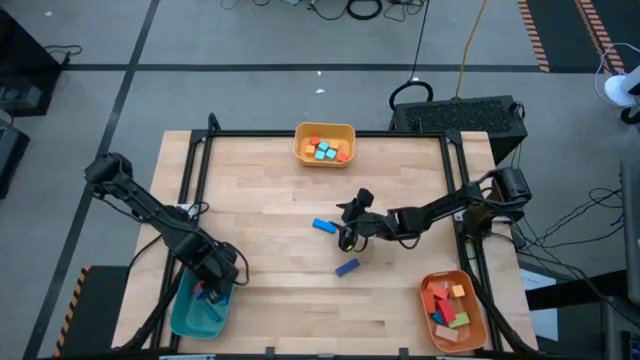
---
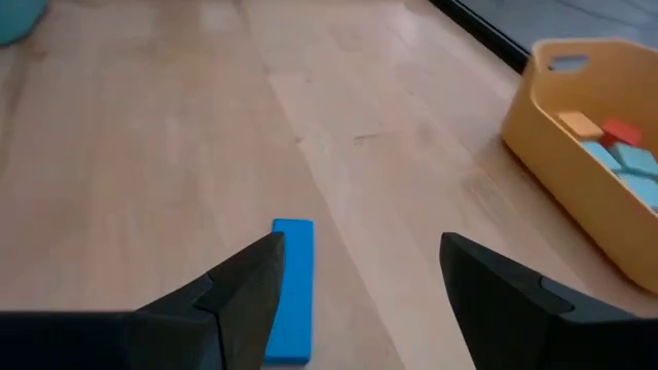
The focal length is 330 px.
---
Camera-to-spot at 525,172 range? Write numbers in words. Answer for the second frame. twenty-eight centimetres
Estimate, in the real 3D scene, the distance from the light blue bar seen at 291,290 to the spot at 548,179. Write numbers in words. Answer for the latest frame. twenty-two centimetres
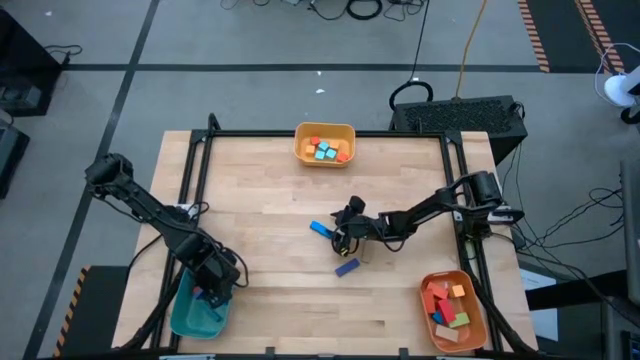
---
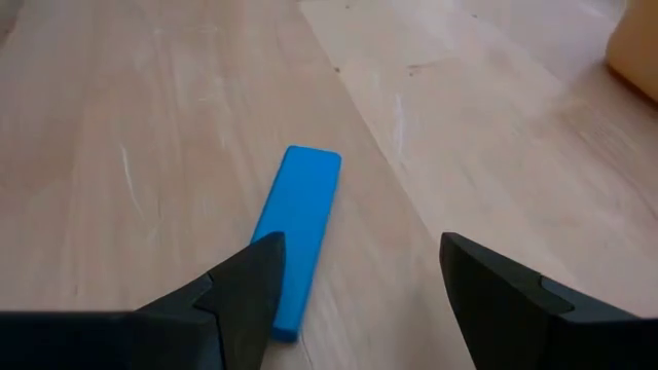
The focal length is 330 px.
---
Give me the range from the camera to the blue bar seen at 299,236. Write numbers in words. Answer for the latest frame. twelve centimetres
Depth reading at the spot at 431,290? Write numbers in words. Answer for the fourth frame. thirteen centimetres
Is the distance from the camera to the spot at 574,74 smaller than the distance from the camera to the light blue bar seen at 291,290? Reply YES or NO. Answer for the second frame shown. NO
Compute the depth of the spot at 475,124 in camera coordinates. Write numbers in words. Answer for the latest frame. nineteen centimetres
